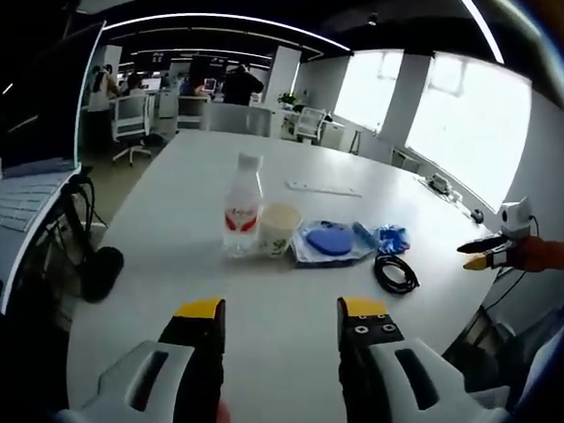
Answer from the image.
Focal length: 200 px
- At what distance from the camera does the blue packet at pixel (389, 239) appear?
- about 460 millimetres
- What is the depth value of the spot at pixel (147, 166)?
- about 2077 millimetres
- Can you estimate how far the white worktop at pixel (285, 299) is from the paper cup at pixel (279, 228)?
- about 108 millimetres
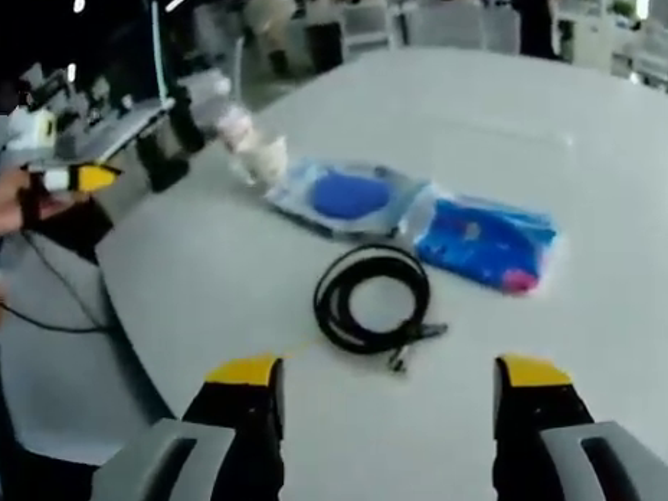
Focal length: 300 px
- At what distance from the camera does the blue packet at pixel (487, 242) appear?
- about 274 millimetres
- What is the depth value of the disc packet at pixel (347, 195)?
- about 378 millimetres
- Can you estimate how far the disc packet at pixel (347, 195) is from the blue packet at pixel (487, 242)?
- about 181 millimetres
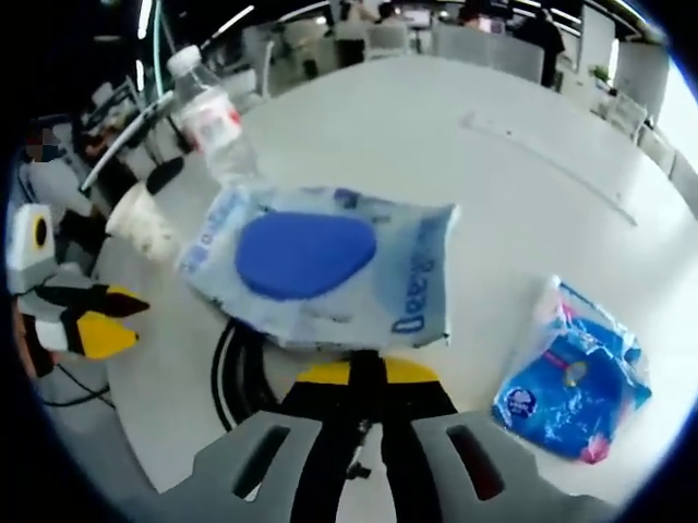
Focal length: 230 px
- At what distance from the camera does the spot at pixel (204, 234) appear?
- about 172 millimetres
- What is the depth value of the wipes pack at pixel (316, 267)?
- about 146 millimetres
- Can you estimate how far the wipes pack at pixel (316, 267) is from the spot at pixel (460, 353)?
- about 103 millimetres
